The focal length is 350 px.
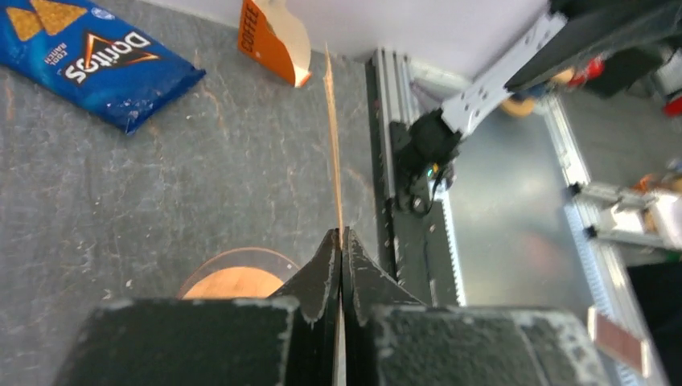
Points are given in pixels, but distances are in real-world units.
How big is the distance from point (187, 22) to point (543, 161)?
84.6 cm

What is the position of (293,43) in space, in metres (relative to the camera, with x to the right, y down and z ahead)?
(-0.093, -0.262, 0.605)

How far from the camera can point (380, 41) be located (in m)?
0.79

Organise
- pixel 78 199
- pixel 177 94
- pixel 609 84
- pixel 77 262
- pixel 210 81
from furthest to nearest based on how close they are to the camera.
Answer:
pixel 609 84
pixel 210 81
pixel 177 94
pixel 78 199
pixel 77 262

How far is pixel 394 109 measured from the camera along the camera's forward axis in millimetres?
736

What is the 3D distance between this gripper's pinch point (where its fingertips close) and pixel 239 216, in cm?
40.2

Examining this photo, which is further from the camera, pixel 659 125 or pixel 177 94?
pixel 659 125

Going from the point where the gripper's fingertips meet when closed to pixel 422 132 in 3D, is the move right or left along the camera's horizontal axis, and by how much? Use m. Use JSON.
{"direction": "right", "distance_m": 0.126}

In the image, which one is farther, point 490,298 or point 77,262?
point 490,298

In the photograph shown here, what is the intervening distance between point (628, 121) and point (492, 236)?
317.6 cm

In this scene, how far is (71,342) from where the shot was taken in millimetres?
385

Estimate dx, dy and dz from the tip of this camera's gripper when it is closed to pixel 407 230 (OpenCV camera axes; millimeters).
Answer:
(109, 46, 465)

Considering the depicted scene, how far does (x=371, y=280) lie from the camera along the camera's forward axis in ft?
0.30

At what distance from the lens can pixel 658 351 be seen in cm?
93.0

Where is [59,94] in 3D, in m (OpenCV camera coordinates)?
(-0.400, -0.138, 0.479)

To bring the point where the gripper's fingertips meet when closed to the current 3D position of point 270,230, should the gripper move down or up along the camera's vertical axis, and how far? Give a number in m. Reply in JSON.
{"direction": "down", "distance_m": 0.037}

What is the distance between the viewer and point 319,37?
0.78 metres

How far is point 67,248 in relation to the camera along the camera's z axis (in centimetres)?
42.1

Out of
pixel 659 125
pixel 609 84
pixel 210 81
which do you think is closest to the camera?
pixel 210 81

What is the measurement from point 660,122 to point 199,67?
13.392 ft

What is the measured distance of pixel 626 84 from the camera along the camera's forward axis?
283.5 cm

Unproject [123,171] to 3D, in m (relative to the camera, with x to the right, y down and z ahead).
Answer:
(-0.313, -0.031, 0.483)

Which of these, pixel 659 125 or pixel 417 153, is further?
pixel 659 125

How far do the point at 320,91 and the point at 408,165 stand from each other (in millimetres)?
228

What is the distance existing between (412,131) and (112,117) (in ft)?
1.47

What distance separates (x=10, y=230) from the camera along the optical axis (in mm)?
408

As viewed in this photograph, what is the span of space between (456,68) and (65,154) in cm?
82.0
